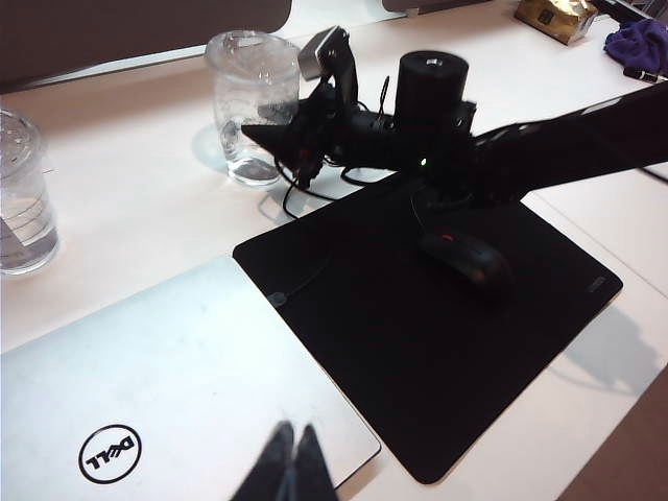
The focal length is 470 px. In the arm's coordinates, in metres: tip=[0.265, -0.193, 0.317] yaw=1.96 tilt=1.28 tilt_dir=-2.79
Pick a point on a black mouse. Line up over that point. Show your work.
Black mouse: pixel (460, 251)
Spot straight below the gripper: below the picture
Offset right in the picture: about 0.168 m
Offset up in the picture: about 0.321 m
Picture right, in the arm's axes = (cos(yaw), sin(yaw)) = (cos(1.96), sin(1.96)) = (-0.379, 0.925)
Picture up, in the arm's axes = (-sin(yaw), cos(yaw)) = (-0.925, -0.379)
Move = offset right * picture right + offset up * picture up = 0.168 * (-0.379, 0.925) + 0.321 * (-0.925, -0.379) = (-0.361, 0.034) m
Target = tip + move = (0.265, -0.193) + (-0.361, 0.034) = (-0.096, -0.159) m
Distance to move = sqrt((-0.361)^2 + 0.034^2) = 0.363 m
Lined up before the move (within 0.02 m)? 0.363 >= 0.02, so no
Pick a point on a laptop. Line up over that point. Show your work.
Laptop: pixel (157, 397)
Spot straight below the gripper: below the picture
Offset right in the picture: about -0.099 m
Offset up in the picture: about 0.133 m
Picture right, in the arm's axes = (cos(yaw), sin(yaw)) = (cos(1.96), sin(1.96)) = (-0.379, 0.925)
Picture up, in the arm's axes = (-sin(yaw), cos(yaw)) = (-0.925, -0.379)
Move = offset right * picture right + offset up * picture up = -0.099 * (-0.379, 0.925) + 0.133 * (-0.925, -0.379) = (-0.086, -0.142) m
Target = tip + move = (0.265, -0.193) + (-0.086, -0.142) = (0.179, -0.335) m
Distance to move = sqrt((-0.086)^2 + (-0.142)^2) = 0.166 m
Lined up before the move (within 0.02 m)? 0.166 >= 0.02, so no
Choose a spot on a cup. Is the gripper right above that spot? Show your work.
Cup: pixel (254, 63)
Spot straight below the gripper: below the picture
Offset right in the picture: about -0.066 m
Offset up in the picture: about 0.398 m
Picture right, in the arm's axes = (cos(yaw), sin(yaw)) = (cos(1.96), sin(1.96)) = (-0.379, 0.925)
Picture up, in the arm's axes = (-sin(yaw), cos(yaw)) = (-0.925, -0.379)
Move = offset right * picture right + offset up * picture up = -0.066 * (-0.379, 0.925) + 0.398 * (-0.925, -0.379) = (-0.343, -0.212) m
Target = tip + move = (0.265, -0.193) + (-0.343, -0.212) = (-0.078, -0.405) m
Distance to move = sqrt((-0.343)^2 + (-0.212)^2) = 0.403 m
Lined up (within 0.02 m)? 0.403 >= 0.02, so no
